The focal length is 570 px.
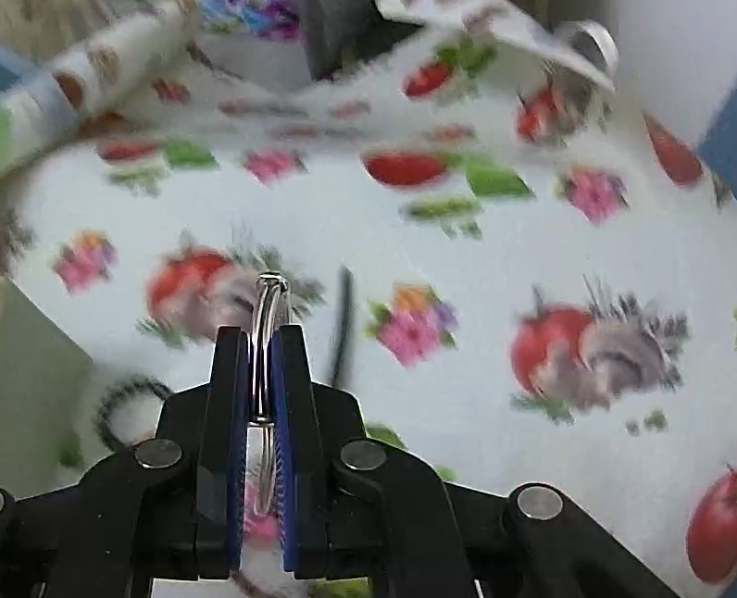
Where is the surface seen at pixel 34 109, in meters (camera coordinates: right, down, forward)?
(-0.303, -0.168, 0.435)

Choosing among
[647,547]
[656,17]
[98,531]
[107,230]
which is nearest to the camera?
[98,531]

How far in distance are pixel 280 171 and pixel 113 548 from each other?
38.2 cm

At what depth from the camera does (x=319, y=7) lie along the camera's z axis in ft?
2.662

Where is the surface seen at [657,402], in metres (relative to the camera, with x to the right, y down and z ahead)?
(0.177, 0.068, 0.312)

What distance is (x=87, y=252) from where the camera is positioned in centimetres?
39.3

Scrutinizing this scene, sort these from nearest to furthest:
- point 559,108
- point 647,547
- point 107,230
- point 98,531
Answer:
point 98,531, point 647,547, point 107,230, point 559,108

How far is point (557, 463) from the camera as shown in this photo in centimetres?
31.3

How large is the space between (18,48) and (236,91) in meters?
0.319

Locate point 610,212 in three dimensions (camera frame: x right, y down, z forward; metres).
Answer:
(0.177, -0.054, 0.383)

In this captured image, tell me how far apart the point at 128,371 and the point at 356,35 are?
648 mm

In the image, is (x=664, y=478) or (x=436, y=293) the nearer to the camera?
(x=664, y=478)

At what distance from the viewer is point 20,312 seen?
0.267 m

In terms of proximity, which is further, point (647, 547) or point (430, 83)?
point (430, 83)

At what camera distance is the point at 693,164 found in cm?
32.5

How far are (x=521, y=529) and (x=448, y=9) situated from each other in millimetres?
466

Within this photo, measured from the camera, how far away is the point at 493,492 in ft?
1.010

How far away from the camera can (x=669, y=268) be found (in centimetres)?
34.6

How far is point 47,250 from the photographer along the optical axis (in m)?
0.397

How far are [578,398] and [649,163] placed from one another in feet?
0.589

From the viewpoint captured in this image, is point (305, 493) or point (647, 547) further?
point (647, 547)

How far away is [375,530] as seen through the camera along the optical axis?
0.077 metres

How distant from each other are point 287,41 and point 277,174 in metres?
0.857
